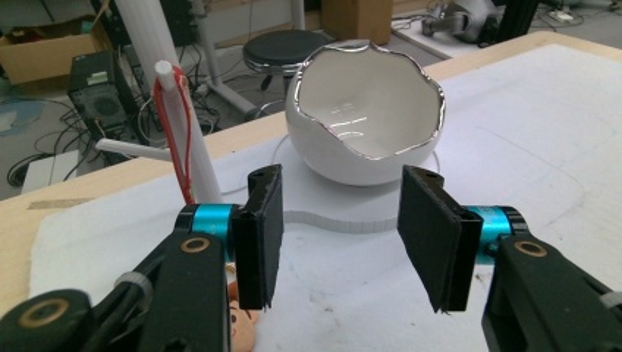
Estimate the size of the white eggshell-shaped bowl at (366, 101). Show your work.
Physical size ≈ 12.3 cm
Edges: (290, 89), (436, 141)
Apparent size = √((436 - 290)² + (141 - 89)²) = 155 px
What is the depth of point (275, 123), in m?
0.431
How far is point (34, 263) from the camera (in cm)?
26.1
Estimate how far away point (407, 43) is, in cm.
233.4
